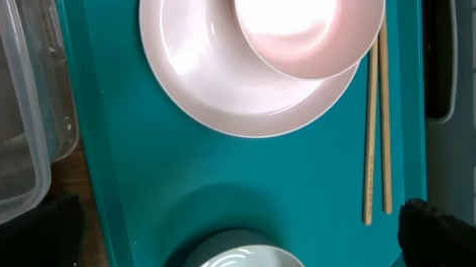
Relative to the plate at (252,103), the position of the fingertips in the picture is lower.
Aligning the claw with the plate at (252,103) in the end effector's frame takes 0.9 cm right and 5.7 cm down.
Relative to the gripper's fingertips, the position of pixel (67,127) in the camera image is higher.
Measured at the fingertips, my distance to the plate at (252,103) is 18.5 cm.
